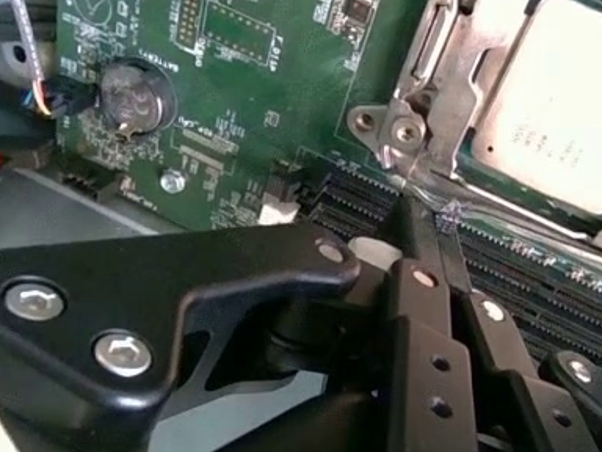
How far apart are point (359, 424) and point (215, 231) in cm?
4.1

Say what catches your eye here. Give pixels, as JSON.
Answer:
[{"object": "thin lever wire", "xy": [594, 258]}]

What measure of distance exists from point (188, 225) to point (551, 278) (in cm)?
11.7

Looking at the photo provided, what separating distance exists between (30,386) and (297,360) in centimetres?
5.2

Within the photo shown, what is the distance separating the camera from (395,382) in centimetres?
8.2

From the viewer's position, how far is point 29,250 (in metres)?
0.08

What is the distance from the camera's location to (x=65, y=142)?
8.55 inches

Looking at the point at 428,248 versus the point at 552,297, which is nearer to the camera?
the point at 428,248

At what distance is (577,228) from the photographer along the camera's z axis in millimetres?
155

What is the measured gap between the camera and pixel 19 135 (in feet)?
0.70

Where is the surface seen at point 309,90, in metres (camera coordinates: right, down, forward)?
(0.003, -0.036, 0.171)

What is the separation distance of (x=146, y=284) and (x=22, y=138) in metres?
0.15

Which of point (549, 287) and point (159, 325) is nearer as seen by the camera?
point (159, 325)

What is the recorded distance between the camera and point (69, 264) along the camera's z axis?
0.272ft

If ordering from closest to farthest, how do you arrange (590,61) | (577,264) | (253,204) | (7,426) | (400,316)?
(7,426) < (400,316) < (590,61) < (577,264) < (253,204)

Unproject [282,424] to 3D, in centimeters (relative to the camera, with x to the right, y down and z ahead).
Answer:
(-0.2, 2.5, 7.8)

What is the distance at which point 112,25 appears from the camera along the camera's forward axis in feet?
0.61

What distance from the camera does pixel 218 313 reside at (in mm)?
92
